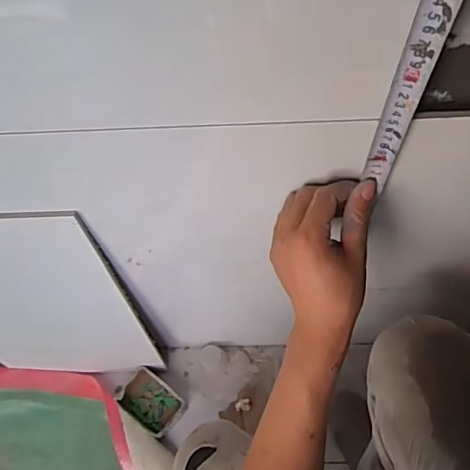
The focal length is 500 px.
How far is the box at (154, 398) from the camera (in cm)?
100.2
